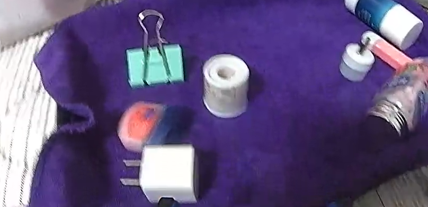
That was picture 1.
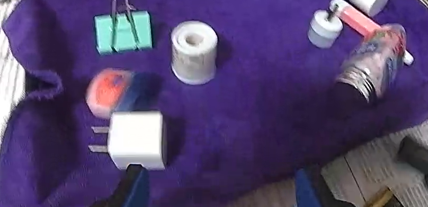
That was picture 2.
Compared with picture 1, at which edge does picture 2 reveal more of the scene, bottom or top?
Bottom
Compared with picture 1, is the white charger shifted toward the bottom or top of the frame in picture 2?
Top
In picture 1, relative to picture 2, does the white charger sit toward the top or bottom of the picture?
Bottom
